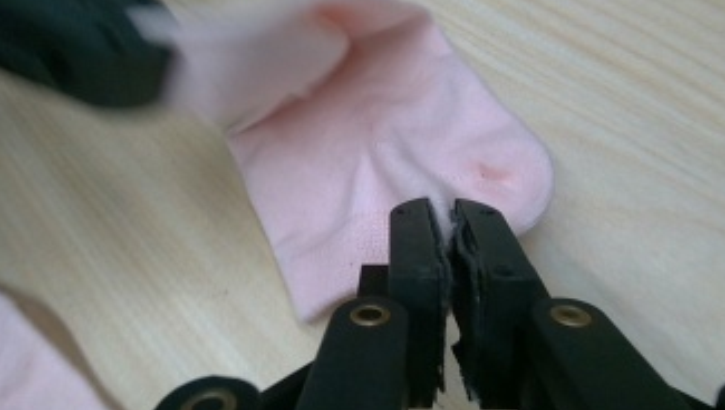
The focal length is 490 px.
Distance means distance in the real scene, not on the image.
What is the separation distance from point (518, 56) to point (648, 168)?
53mm

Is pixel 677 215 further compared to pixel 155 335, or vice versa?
pixel 155 335

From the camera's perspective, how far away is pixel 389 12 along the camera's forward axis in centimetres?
13.5

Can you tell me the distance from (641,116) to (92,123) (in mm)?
184

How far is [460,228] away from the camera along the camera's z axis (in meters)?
0.090

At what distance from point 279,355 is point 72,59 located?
8.5 cm

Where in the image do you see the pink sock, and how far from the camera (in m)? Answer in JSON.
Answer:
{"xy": [395, 166], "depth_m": 0.116}

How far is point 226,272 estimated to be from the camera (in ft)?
0.483

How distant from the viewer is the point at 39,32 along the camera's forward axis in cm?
9.6

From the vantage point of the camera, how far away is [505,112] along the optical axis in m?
0.127

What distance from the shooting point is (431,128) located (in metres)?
0.122

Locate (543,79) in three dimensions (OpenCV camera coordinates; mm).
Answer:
(56, -39, 147)

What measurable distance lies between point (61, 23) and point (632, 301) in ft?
0.459

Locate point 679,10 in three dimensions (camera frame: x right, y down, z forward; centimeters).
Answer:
(10.0, -6.2, 14.5)

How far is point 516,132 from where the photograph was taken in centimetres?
12.0

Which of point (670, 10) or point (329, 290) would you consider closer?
point (329, 290)

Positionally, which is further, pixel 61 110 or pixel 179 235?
pixel 61 110

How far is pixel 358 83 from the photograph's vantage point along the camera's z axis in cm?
14.6
